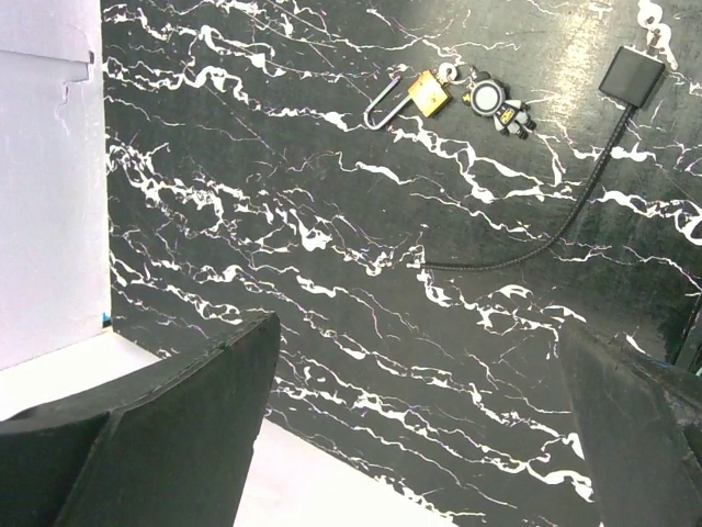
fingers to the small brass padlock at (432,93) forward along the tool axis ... 28.3 centimeters.
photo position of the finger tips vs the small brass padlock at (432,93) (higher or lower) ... Lower.
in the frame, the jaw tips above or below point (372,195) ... Below.
